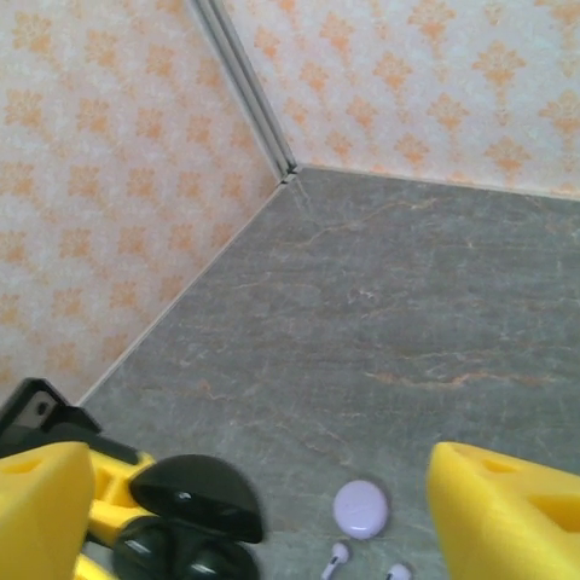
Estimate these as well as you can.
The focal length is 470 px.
wrist-cam fingertip alignment to the case at (183, 547) - left by 0.023 m and down by 0.059 m
jaw alignment to the lilac round disc at (361, 508) - right by 0.091 m and down by 0.287 m
